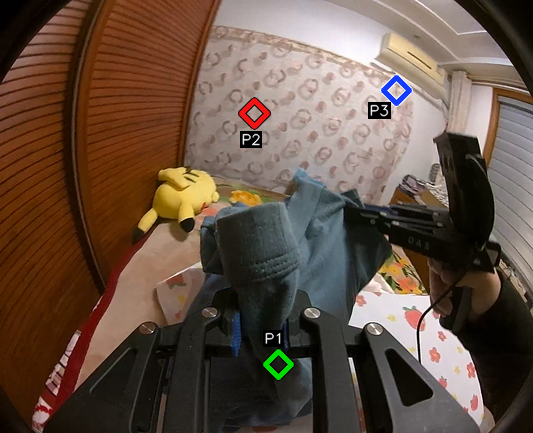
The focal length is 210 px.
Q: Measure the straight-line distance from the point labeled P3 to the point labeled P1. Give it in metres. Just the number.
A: 2.36
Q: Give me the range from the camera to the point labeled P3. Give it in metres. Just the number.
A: 1.41
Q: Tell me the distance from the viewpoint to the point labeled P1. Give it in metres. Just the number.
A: 0.08
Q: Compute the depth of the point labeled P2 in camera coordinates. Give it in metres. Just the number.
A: 1.70
